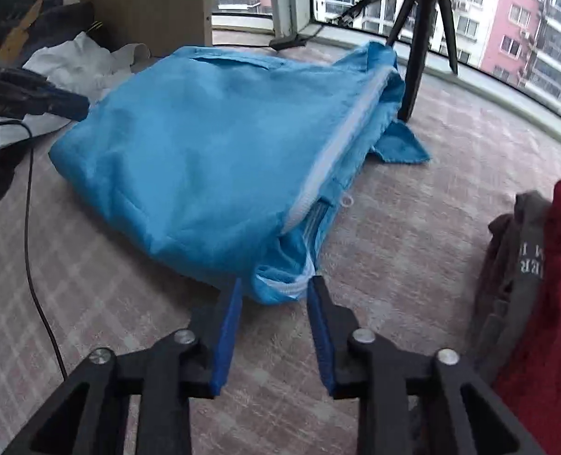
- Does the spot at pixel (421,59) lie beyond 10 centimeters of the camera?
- yes
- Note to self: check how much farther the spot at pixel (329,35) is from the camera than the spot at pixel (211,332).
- 32.6 centimeters
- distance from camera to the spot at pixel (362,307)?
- 18.7 centimeters
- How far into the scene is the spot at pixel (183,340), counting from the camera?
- 7.6 centimeters
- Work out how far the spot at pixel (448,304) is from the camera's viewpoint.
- 18.0 centimeters
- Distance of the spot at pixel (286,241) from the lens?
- 18.3 centimeters
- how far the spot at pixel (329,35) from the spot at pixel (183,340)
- 50.8 centimeters
